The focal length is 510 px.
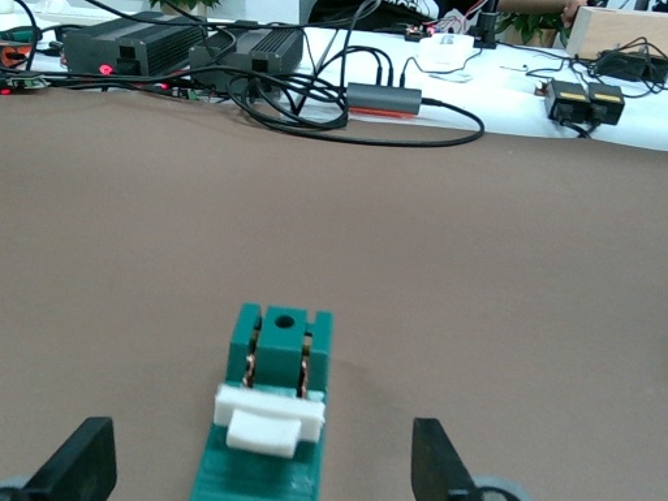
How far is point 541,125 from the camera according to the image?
0.667 m

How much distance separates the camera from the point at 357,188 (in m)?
0.442

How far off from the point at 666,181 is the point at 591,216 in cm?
14.0

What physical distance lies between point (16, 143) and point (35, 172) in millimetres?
75

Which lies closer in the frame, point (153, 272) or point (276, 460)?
point (276, 460)

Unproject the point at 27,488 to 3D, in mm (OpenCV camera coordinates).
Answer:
(-70, 54, 109)

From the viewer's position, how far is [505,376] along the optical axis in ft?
0.868

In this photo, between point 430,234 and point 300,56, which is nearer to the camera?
point 430,234

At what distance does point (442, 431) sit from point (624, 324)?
0.226 meters

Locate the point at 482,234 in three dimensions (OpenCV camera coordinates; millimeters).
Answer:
(113, -12, 392)

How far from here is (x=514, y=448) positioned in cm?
22.7

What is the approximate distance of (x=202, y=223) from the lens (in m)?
0.369

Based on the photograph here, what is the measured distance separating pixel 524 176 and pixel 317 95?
27.5cm

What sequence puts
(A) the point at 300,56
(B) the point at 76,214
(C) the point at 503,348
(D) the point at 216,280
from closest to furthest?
(C) the point at 503,348
(D) the point at 216,280
(B) the point at 76,214
(A) the point at 300,56

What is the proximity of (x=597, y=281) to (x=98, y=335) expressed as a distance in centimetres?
31.8

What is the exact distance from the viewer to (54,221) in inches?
13.90

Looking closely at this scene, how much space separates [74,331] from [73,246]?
8.9 centimetres

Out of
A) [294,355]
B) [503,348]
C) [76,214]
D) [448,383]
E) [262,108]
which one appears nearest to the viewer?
[294,355]

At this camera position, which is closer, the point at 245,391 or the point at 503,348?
the point at 245,391

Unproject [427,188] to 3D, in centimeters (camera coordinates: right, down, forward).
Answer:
(8.3, -5.5, 45.7)

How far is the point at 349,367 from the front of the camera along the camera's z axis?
260 mm

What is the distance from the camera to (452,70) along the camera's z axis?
0.898 metres

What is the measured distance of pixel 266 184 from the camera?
1.425 ft
